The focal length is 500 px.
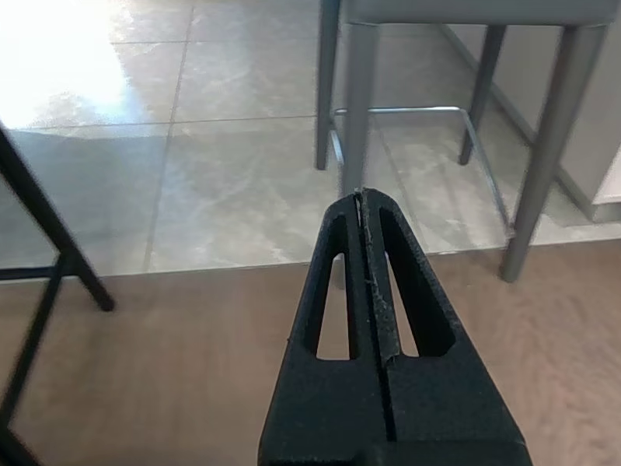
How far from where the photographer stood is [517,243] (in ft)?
3.284

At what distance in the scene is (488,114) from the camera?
62.70 inches

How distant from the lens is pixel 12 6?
2.218 m

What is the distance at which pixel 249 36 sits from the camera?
6.620 feet

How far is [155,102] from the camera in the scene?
1.627 metres

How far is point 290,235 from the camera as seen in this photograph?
1.178 metres

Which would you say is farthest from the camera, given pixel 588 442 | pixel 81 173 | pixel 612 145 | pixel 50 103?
pixel 50 103

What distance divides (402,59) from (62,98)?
120.9 centimetres

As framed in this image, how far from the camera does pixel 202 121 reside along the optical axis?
1.543 metres

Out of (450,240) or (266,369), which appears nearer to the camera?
(266,369)

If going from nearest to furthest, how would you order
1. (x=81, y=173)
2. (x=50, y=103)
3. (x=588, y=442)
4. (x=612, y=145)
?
(x=588, y=442) < (x=612, y=145) < (x=81, y=173) < (x=50, y=103)

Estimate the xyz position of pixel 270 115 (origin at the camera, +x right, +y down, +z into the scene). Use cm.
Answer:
(-12.7, -37.0, 157.3)

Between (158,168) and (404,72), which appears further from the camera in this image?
(404,72)

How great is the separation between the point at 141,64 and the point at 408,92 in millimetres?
966

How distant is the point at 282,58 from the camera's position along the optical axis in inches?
73.90

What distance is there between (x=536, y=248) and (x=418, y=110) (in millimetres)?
459

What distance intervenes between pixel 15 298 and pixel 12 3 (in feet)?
6.018

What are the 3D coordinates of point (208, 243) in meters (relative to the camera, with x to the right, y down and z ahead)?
(-0.233, 0.024, 1.154)

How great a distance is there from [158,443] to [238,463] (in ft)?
0.451

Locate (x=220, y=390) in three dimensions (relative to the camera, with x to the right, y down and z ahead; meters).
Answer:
(-0.159, 0.278, 0.891)

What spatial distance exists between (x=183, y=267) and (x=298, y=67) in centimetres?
102.2

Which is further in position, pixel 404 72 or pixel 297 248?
pixel 404 72

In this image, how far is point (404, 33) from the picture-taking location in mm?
2066
